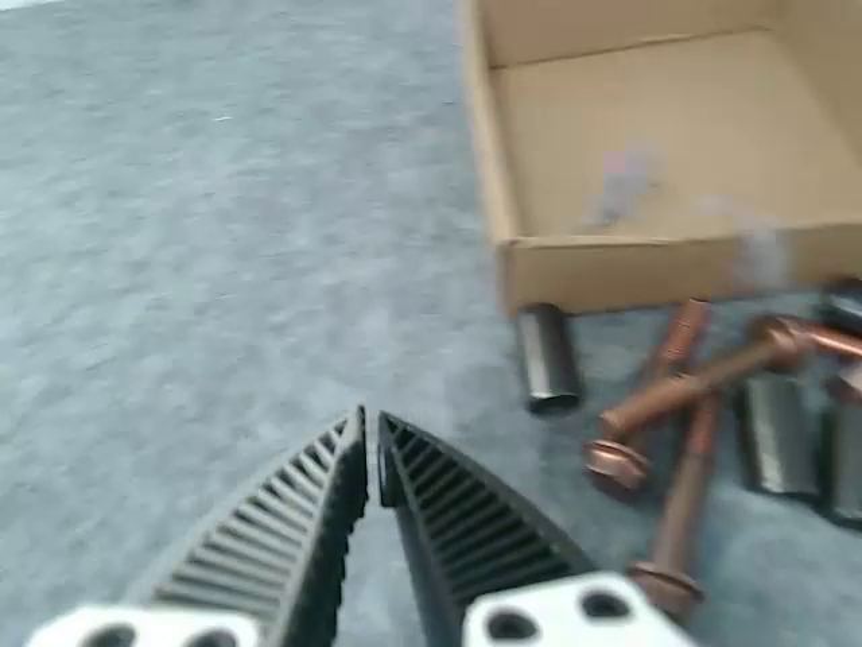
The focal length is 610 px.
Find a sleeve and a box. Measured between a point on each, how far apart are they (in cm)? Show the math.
Sleeve: at (546, 356), depth ≈ 18.7 cm
Box: at (647, 263), depth ≈ 19.2 cm
Offset across the image ≈ 4.4 cm
Depth offset = 19.2 − 18.7 = 0.5 cm
Total distance = √(offset across the image² + depth offset²) = √(4.4² + 0.5²) = 4.4 cm
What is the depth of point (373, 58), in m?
0.293
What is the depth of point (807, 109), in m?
0.252
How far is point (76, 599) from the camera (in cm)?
18.3
